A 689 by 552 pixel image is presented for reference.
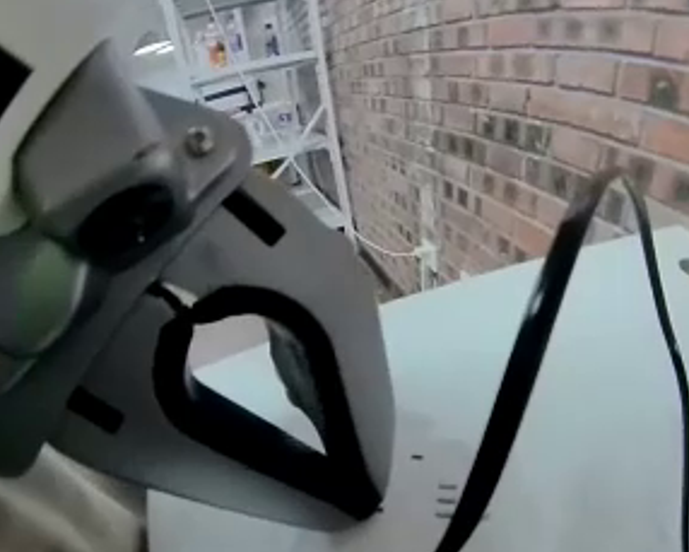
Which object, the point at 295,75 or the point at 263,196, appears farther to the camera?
the point at 295,75

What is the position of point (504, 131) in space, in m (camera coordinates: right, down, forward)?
(0.298, -0.301, 0.683)

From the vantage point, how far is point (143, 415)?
3.46 inches

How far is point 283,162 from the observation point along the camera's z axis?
1.893 m

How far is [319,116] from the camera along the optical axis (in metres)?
1.807

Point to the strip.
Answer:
(531, 348)

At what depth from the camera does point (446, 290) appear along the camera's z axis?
0.987 feet

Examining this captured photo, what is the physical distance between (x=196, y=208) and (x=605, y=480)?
0.663ft

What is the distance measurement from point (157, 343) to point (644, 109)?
0.573 meters

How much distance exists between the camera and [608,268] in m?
0.293

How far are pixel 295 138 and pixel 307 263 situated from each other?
1.916 m

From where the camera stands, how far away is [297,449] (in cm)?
12.0

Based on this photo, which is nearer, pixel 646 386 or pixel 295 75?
pixel 646 386

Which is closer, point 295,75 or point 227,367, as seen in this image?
point 227,367

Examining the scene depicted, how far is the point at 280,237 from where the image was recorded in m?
0.100

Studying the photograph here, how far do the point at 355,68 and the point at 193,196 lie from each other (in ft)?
5.019

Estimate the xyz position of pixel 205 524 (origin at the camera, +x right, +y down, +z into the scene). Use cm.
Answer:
(-8.1, 12.3, 16.2)

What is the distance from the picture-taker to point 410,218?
1273 mm
